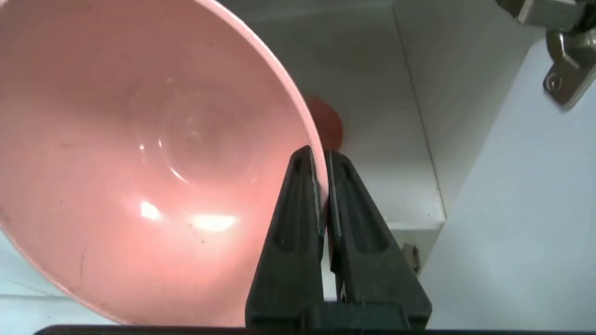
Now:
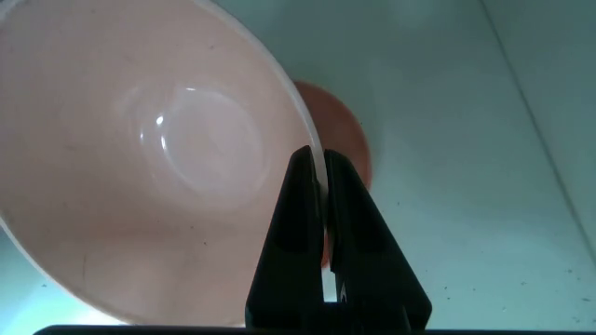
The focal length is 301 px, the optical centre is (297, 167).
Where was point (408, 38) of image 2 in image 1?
[369, 82]
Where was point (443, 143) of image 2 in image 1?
[379, 128]
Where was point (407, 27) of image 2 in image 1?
[369, 77]
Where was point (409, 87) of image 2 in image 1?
[367, 104]
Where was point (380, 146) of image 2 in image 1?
[350, 129]
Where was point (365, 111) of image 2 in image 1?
[344, 114]
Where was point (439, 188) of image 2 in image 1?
[374, 145]
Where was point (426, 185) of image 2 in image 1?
[369, 144]
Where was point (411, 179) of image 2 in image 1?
[362, 142]
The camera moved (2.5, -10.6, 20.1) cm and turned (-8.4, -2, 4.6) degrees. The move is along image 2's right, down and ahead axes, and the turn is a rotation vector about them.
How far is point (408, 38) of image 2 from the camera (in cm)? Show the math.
Match in image 1: (369, 82)
Lens distortion: small
With the camera's turn undone = (369, 82) rotated by (8.4, 2, -4.6) degrees = (375, 24)
Shift in x = 375 - 408 = -33 px
Pixels from centre = 375 - 297 = 78 px
Depth = (focal length × move right - pixels from centre × move ahead) / shift = (301 × 2.5 - 78 × 20.1) / (-33) = (752.5 - 1567.8) / (-33) = -815.3 / (-33) = 24.7 cm
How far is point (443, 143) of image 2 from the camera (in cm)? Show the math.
Match in image 1: (379, 128)
Lens distortion: small
With the camera's turn undone = (379, 128) rotated by (8.4, 2, -4.6) degrees = (388, 74)
Shift in y = 74 - 143 = -69 px
Pixels from centre = 74 - 167 = -93 px
Depth = (focal length × move down - pixels from centre × move ahead) / shift = (301 × (-10.6) - (-93) × 20.1) / (-69) = (-3190.6 - (-1869.3)) / (-69) = -1321.3 / (-69) = 19.1 cm
